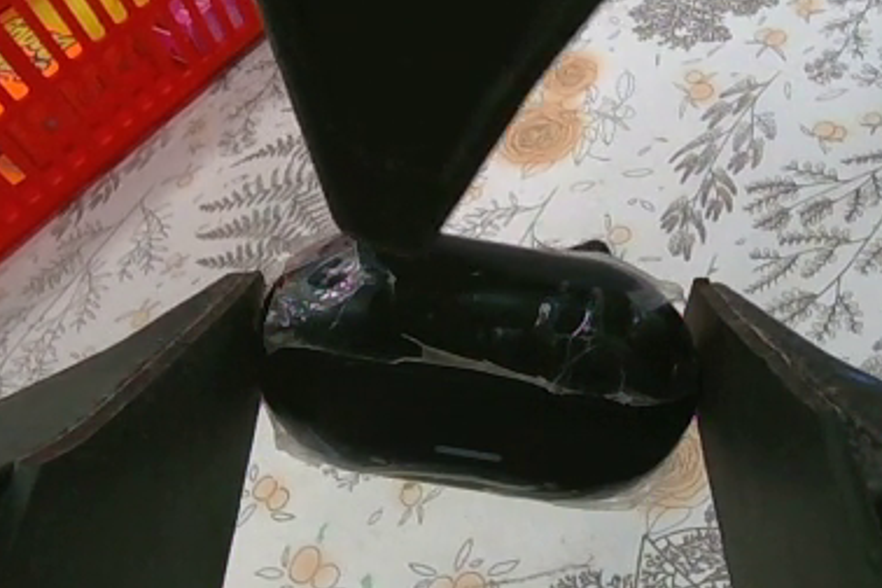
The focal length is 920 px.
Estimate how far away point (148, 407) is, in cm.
9.7
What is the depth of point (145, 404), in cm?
9.6
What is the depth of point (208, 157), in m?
0.485
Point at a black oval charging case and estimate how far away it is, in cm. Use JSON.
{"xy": [467, 362], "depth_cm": 12.6}
